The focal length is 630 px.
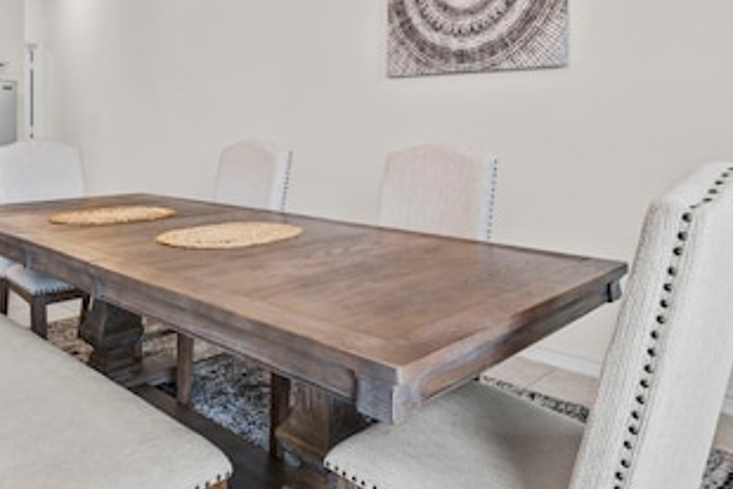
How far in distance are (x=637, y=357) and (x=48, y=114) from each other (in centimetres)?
674

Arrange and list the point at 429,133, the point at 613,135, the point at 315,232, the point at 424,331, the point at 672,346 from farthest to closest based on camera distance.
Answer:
the point at 429,133 > the point at 613,135 > the point at 315,232 > the point at 424,331 > the point at 672,346

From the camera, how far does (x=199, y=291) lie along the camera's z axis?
124 centimetres

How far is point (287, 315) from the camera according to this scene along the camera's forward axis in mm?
1118

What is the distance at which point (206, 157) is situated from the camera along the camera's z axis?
4626mm

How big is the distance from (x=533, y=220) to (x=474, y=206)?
987mm

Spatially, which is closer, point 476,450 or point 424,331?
point 424,331

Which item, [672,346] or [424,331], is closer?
[672,346]

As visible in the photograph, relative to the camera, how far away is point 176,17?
4.69 m

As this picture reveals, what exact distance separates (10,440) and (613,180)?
97.5 inches

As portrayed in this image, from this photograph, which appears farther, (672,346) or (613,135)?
(613,135)

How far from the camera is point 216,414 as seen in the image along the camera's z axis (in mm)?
2440

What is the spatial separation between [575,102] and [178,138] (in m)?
3.13

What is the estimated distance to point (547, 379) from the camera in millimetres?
2999

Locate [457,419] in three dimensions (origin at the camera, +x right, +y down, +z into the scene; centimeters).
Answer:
(18, 35, 139)

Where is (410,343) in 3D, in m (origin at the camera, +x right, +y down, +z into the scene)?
(0.06, 0.15, 1.00)

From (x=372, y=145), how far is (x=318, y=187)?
1.62 ft

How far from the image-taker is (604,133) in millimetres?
2824

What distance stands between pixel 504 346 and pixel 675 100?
76.3 inches

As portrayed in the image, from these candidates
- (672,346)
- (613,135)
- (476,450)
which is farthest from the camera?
(613,135)

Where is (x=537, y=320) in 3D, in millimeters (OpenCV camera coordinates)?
(310, 131, 1243)

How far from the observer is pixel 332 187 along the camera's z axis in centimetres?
383

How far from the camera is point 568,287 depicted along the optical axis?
4.54ft
